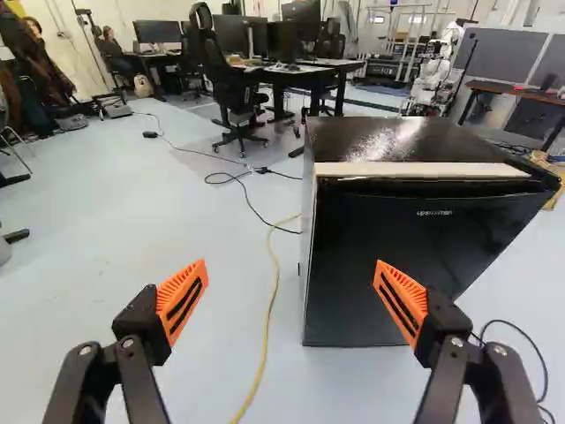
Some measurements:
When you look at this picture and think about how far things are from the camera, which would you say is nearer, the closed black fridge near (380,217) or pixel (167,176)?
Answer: the closed black fridge near (380,217)
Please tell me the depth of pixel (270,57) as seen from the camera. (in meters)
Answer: 2.095 meters
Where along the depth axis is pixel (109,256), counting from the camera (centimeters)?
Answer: 124.2 centimeters
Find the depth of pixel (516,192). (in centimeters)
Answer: 39.0 centimeters
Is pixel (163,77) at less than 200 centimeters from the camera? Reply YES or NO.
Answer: NO
